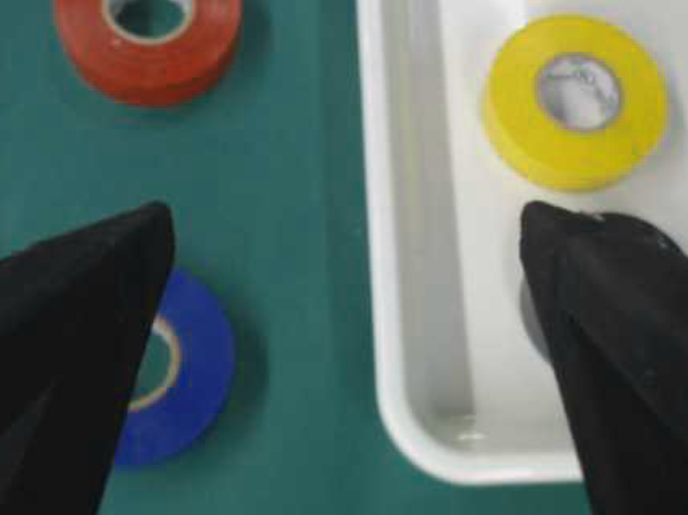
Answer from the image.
From the image, the width of the yellow tape roll is estimated at 0.072 m.
